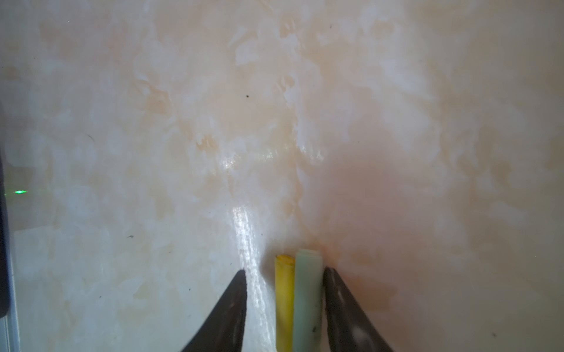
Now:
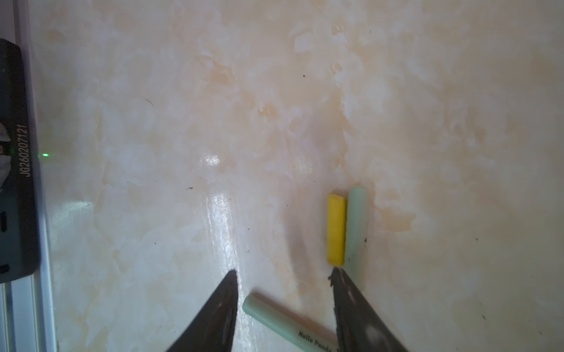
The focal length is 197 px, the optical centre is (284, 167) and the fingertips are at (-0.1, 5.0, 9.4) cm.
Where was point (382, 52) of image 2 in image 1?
[347, 54]
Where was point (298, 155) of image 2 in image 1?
[243, 199]
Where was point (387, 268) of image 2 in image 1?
out of view
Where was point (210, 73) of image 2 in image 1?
[146, 101]
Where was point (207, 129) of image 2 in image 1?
[145, 167]
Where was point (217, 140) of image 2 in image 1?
[155, 180]
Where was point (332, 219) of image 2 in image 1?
[278, 292]
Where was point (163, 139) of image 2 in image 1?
[104, 180]
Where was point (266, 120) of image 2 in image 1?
[205, 155]
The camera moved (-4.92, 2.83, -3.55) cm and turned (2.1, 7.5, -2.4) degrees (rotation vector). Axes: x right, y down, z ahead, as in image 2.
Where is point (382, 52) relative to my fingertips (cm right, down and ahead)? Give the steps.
Same point in image 1: (347, 54)
Lens distortion: small
Without the rotation = (347, 54) rotated by (-2.1, -7.5, 2.4) degrees = (323, 69)
Disparity in x = 323 − 382 = -59 px
Pixels from centre = 323 − 284 = 39 px
Depth = (focal length × move right − pixels from centre × move ahead) / disparity = (197 × (-4.92) − 39 × (-3.55)) / (-59) = (-969.24 − (-138.45)) / (-59) = -830.79 / (-59) = 14.1 cm
Right of the camera ≈ 7.0 cm
Down from the camera ≈ -7.7 cm
Offset = (right, down, depth) − fingertips = (7.0, -7.7, 14.1) − (-0.1, 5.0, 9.4) = (7.1, -12.7, 4.7) cm
Is that point where the fingertips would close? no
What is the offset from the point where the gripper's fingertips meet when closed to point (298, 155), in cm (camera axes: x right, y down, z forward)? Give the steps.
Same point in image 1: (243, 199)
Lens distortion: small
Without the rotation = (243, 199) rotated by (-2.1, -7.5, 2.4) degrees = (213, 205)
Disparity in x = 213 − 298 = -85 px
Pixels from centre = 213 − 284 = -71 px
Depth = (focal length × move right − pixels from centre × move ahead) / disparity = (197 × (-4.92) − (-71) × (-3.55)) / (-85) = (-969.24 − 252.05) / (-85) = -1221.29 / (-85) = 14.4 cm
Right of the camera = (x − centre x) × depth / focal length = (298 − 284) × 14.4 / 197 = 1.0 cm
Down from the camera = (y − centre y) × depth / focal length = (155 − 167) × 14.4 / 197 = -0.9 cm
Offset = (right, down, depth) − fingertips = (1.0, -0.9, 14.4) − (-0.1, 5.0, 9.4) = (1.1, -5.9, 5.0) cm
Is that point where the fingertips would close? no
